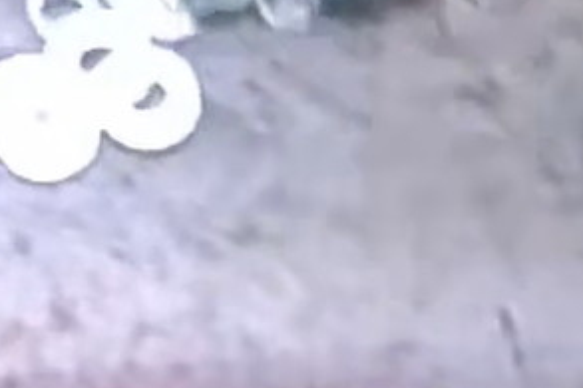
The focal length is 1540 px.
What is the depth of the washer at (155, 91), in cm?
32.2
